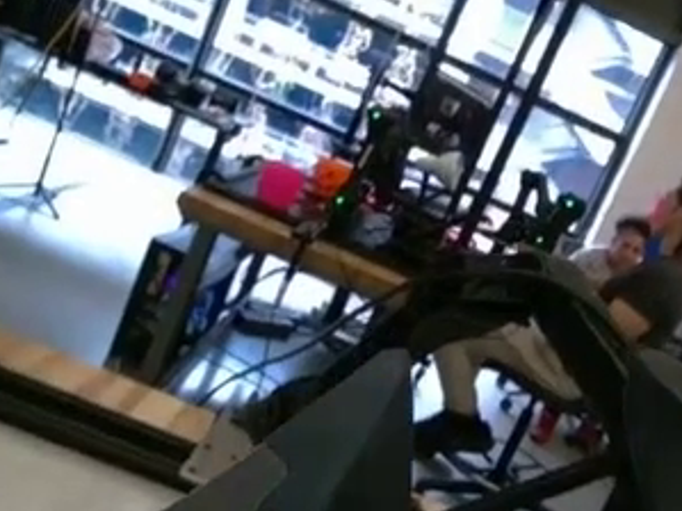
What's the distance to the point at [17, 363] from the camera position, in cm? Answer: I'd estimate 86.9 cm.
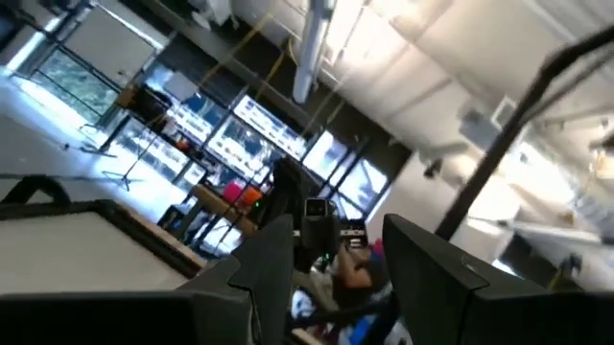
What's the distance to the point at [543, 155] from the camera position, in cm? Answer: I'd estimate 275.6 cm.
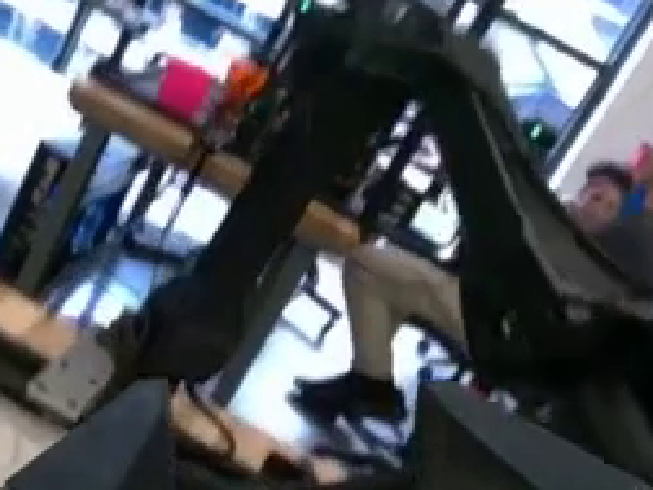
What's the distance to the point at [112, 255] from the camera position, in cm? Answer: I'd estimate 266.9 cm.
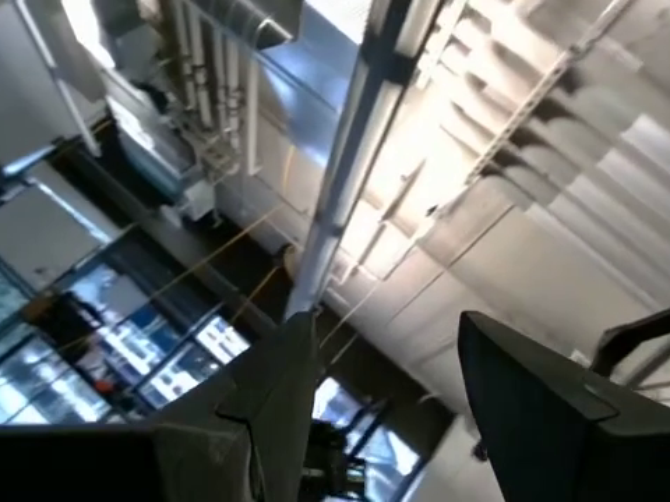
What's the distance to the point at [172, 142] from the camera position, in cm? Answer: I'd estimate 133.4 cm.
